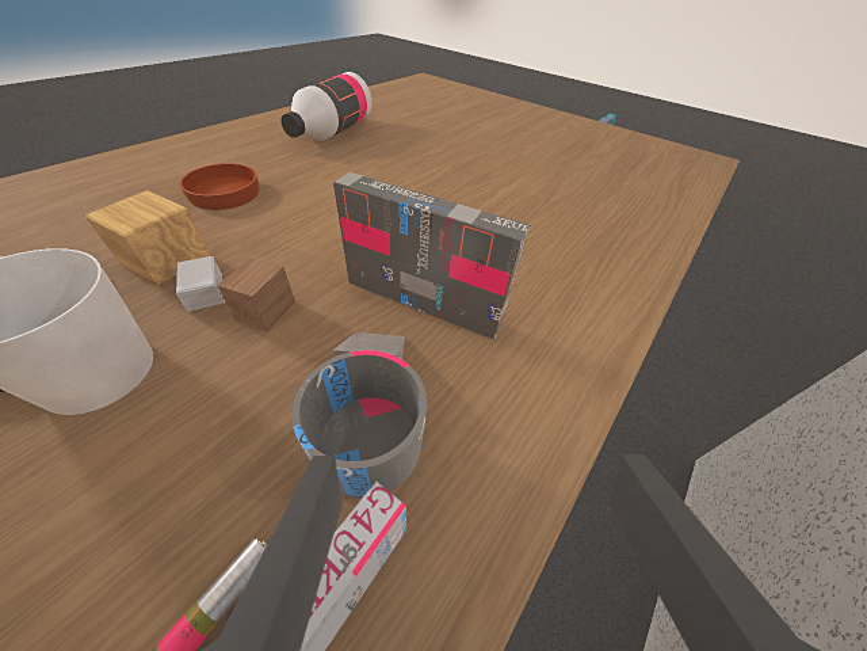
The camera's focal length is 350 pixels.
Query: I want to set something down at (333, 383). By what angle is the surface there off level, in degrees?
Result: 88 degrees
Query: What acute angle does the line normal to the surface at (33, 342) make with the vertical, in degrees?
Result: 85 degrees
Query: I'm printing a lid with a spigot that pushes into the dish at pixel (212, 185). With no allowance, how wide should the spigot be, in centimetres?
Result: 7.7 centimetres
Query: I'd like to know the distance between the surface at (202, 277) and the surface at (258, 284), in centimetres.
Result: 6.4 centimetres
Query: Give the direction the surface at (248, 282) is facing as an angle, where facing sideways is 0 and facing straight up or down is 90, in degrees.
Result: 90 degrees
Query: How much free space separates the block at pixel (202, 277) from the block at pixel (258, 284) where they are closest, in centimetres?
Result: 2.1 centimetres
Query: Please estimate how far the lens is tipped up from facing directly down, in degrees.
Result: 42 degrees
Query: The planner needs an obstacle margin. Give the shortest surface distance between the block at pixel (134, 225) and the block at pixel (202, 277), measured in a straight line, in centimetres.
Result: 1.5 centimetres
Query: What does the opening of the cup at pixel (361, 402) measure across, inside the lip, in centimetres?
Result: 6.3 centimetres
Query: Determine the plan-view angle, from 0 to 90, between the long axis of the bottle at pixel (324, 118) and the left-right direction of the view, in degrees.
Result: 66 degrees
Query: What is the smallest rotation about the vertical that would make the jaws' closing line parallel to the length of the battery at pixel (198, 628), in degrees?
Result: 56 degrees
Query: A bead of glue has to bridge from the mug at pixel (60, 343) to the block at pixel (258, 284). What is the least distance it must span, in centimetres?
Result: 5.5 centimetres
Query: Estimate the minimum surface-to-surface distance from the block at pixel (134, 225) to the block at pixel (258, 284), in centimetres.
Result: 8.1 centimetres
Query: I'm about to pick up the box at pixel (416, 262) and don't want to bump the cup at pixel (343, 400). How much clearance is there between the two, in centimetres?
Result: 8.7 centimetres
